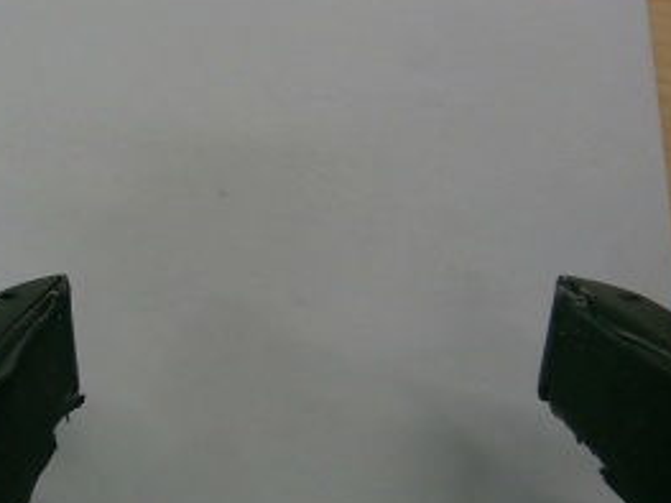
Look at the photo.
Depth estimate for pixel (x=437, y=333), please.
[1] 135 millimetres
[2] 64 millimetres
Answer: 1
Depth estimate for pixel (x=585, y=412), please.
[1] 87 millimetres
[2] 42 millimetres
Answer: 1
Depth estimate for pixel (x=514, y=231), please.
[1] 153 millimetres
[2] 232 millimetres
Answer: 1
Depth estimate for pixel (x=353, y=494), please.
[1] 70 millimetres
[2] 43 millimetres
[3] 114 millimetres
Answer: 3
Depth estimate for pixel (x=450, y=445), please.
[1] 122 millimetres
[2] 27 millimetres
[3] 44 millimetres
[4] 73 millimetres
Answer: 1
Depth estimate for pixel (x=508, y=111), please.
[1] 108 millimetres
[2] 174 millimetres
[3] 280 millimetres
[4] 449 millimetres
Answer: 2
